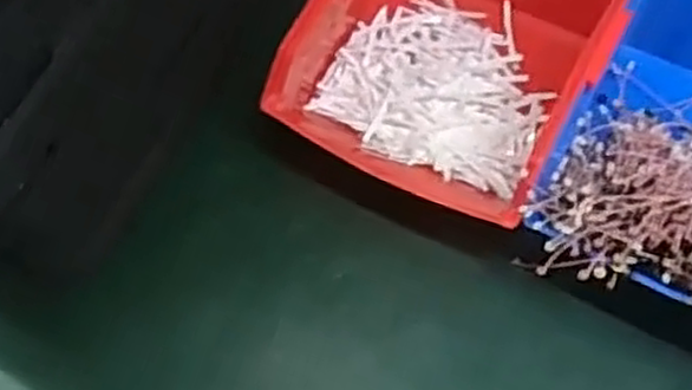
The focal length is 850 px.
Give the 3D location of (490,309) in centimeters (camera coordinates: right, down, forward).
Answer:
(5.9, 4.7, 36.1)

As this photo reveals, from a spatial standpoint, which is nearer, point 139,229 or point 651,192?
point 651,192

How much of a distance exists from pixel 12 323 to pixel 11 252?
3.1cm

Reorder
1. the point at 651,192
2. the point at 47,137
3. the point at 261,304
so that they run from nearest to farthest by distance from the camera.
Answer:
the point at 47,137 → the point at 651,192 → the point at 261,304

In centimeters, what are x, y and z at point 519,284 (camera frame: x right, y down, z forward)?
(7.2, 3.7, 36.4)

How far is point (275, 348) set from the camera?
14.24 inches

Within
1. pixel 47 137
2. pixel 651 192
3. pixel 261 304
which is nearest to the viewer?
pixel 47 137

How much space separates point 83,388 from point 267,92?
148 mm

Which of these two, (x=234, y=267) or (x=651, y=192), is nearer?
(x=651, y=192)

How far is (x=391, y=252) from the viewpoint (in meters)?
0.366

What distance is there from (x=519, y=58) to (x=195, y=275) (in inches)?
7.24

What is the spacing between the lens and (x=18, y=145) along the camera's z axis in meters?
0.238

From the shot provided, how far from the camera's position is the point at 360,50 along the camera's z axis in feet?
1.343

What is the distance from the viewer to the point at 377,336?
361mm

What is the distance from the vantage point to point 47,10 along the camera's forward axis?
225 millimetres

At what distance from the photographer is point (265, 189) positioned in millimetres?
376

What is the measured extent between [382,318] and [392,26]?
14.6 cm

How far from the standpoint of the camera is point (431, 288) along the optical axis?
0.363 meters

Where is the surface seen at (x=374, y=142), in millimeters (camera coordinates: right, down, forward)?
(13, -24, 383)

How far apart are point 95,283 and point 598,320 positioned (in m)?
0.216

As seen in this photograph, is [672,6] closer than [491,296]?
No

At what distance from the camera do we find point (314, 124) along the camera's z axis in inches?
14.92

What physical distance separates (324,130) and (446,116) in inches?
2.24
